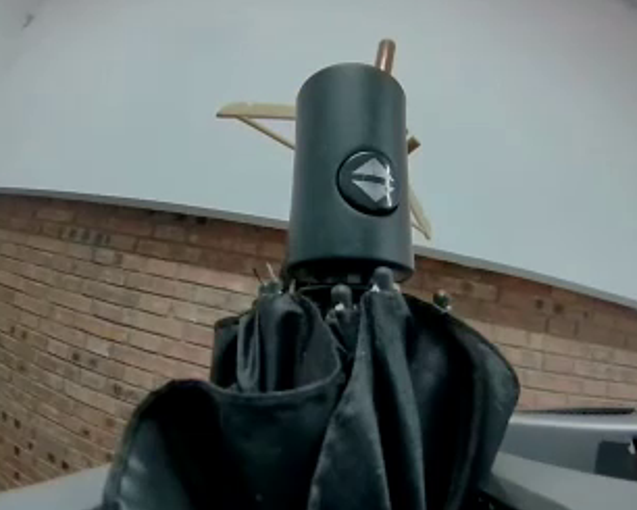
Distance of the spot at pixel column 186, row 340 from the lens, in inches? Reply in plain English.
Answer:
Relative to the camera, the spot at pixel column 186, row 340 sits at a depth of 34.5 inches.
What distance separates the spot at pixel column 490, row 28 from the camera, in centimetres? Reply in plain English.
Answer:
From the lens, the spot at pixel column 490, row 28 is about 91.0 centimetres away.
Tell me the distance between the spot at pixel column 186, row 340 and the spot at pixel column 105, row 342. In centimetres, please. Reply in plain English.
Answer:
The actual distance between the spot at pixel column 186, row 340 and the spot at pixel column 105, row 342 is close to 30.3 centimetres.
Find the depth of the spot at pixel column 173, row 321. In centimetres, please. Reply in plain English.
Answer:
The camera sees the spot at pixel column 173, row 321 at a depth of 89.2 centimetres.
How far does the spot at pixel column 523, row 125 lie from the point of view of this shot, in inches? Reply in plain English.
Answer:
In camera coordinates, the spot at pixel column 523, row 125 has a depth of 32.2 inches.
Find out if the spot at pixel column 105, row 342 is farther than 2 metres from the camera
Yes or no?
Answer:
No.
